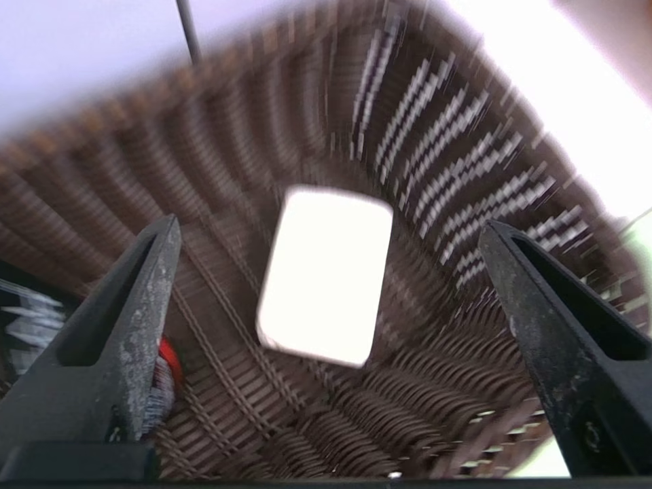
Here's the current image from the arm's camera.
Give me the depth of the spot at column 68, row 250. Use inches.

About 8.4 inches.

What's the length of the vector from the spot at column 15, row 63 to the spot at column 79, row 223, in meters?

Around 0.082 meters.

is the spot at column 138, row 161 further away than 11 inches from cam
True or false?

False.

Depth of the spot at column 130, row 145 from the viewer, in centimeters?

Maybe 18.6 centimeters.

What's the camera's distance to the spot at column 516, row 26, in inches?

About 14.1 inches from the camera.

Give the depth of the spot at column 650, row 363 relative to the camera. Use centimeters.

About 8.1 centimeters.

